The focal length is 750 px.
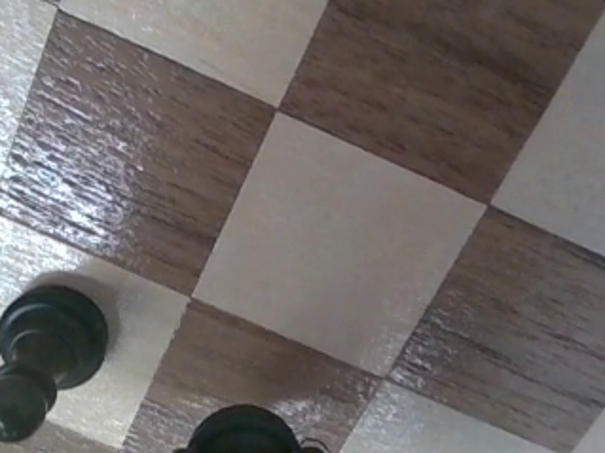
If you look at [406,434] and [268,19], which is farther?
[406,434]

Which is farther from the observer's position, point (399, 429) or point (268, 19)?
point (399, 429)

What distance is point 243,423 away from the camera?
0.095m

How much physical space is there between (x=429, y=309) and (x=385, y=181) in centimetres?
2.0

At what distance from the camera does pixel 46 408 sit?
89mm

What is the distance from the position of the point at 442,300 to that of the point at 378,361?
0.013 metres

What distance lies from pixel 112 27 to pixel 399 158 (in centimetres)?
4.0

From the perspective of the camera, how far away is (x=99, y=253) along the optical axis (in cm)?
10.3

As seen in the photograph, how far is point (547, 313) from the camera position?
106 mm

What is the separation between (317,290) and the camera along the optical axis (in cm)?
10.5

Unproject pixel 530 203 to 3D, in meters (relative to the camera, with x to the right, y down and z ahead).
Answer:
(0.030, -0.003, 0.100)

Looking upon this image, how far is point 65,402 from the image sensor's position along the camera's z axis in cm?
11.1

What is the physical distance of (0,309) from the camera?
4.18 inches

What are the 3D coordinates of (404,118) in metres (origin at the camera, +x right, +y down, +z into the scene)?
(0.013, -0.014, 0.096)

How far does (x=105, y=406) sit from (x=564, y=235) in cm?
7.1

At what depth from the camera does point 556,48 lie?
9.4cm

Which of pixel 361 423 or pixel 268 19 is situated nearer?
pixel 268 19

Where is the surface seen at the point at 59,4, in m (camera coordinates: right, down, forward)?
(-0.031, -0.028, 0.091)

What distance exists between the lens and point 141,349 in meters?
0.108

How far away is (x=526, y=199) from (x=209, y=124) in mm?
43
